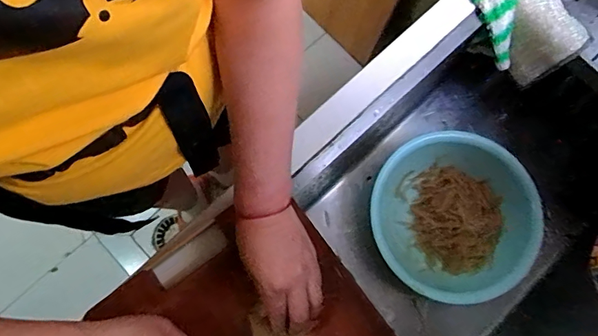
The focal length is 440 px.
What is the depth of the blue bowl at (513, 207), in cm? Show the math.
Endpoints: (456, 130), (456, 305)
Physical span ≈ 27.5 cm
Apparent span = 305 - 130 = 175 px
Depth = focal length × physical span / apparent span = 440 × 27.5 / 175 = 69.1 cm
